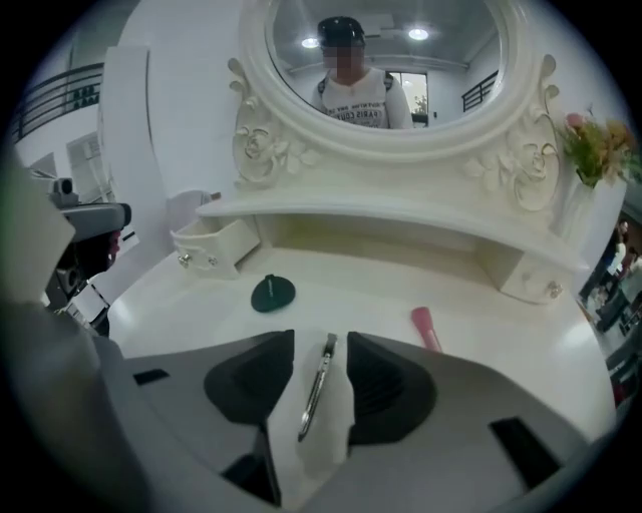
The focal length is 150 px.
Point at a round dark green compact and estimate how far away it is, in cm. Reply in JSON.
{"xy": [275, 293], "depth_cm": 16.8}
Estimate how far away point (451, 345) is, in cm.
10.9
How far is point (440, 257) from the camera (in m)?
0.21
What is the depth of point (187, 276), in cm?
22.7
